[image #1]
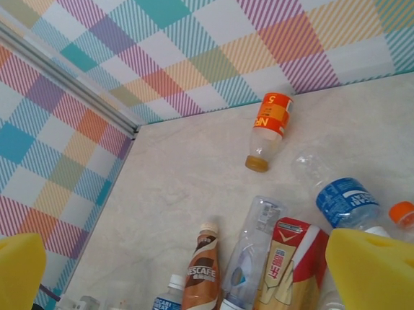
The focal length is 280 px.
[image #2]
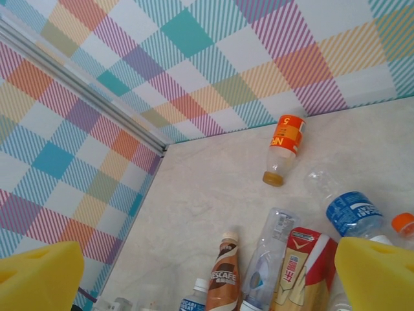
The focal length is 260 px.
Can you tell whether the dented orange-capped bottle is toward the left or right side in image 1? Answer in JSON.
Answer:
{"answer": "right"}
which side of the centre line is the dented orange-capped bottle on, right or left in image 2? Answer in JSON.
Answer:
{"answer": "right"}
